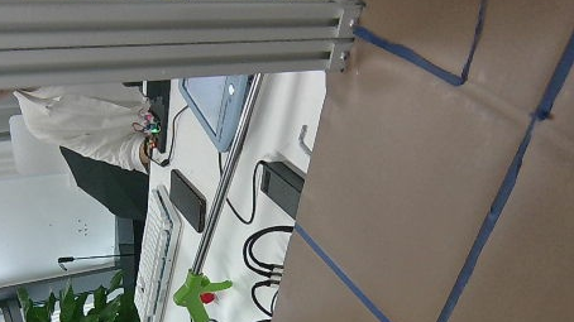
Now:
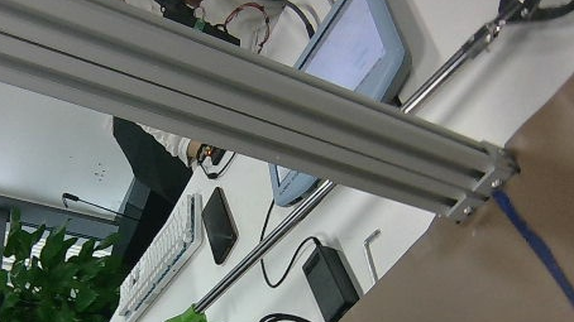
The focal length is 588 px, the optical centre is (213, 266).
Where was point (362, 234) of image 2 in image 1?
[294, 136]
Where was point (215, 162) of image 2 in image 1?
[162, 150]
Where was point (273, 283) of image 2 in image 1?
[248, 219]
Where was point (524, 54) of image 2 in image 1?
out of view
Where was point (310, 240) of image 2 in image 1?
[258, 165]
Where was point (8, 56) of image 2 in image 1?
out of view
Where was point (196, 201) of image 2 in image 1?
[161, 191]
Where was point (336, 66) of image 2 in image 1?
hidden
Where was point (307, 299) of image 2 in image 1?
[278, 215]
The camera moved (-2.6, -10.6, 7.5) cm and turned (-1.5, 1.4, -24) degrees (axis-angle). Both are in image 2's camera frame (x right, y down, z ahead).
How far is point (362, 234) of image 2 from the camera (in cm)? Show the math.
In image 1: (294, 136)
Lens distortion: small
With the camera's turn undone = (294, 136) rotated by (1.5, -1.4, 24) degrees = (329, 162)
Disparity in y = 162 - 234 = -72 px
Pixels from centre = 162 - 266 = -104 px
Depth = (focal length · move down - pixels from centre · move ahead) / disparity = (588 · (-10.6) - (-104) · 7.5) / (-72) = (-6232.8 - (-780)) / (-72) = -5452.8 / (-72) = 75.7 cm
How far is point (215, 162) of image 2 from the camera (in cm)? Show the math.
In image 1: (162, 150)
Lens distortion: small
With the camera's turn undone = (162, 150) rotated by (1.5, -1.4, 24) degrees = (203, 120)
Disparity in y = 120 - 162 = -42 px
Pixels from centre = 120 - 266 = -146 px
Depth = (focal length · move down - pixels from centre · move ahead) / disparity = (588 · (-10.6) - (-146) · 7.5) / (-42) = (-6232.8 - (-1095)) / (-42) = -5137.8 / (-42) = 122.3 cm
